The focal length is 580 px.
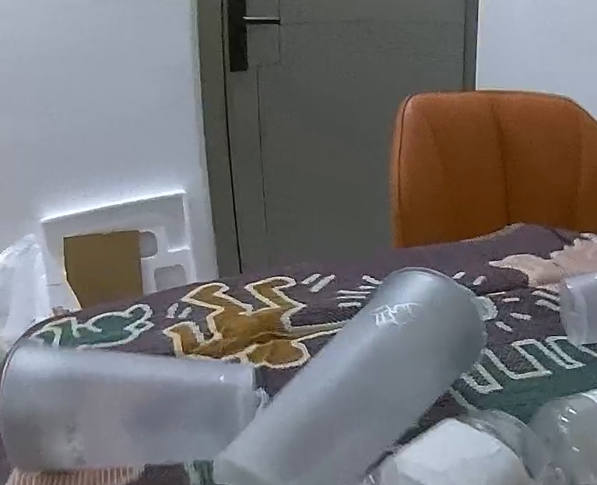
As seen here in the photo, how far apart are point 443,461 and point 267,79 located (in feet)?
5.277

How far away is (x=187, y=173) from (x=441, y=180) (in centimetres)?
106.3

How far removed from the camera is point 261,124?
1760 millimetres

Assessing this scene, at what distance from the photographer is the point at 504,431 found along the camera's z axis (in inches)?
9.90

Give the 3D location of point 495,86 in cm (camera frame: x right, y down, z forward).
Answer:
(60.4, -51.9, 174.3)

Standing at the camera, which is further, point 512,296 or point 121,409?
point 512,296

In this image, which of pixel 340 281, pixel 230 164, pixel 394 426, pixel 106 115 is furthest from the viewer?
pixel 230 164

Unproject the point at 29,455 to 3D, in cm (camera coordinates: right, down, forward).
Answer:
(-16.7, 11.6, 30.4)

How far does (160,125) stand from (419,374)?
1.510 m

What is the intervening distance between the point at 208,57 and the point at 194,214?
48.2cm

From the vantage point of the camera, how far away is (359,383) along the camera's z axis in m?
0.299

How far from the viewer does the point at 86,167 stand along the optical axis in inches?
65.53

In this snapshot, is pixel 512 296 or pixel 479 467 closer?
pixel 479 467

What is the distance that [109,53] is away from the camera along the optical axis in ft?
5.174

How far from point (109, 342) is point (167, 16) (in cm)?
134.6

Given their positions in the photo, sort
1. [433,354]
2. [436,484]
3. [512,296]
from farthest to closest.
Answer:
[512,296]
[433,354]
[436,484]

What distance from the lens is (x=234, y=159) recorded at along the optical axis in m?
1.774

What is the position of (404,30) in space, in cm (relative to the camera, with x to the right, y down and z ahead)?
(31.1, -69.3, 176.5)

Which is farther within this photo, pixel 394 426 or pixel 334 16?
pixel 334 16

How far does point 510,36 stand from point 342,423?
1640 millimetres

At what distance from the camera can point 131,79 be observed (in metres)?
1.621

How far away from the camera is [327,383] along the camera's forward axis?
0.297 metres

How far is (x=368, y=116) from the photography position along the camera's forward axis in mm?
1829
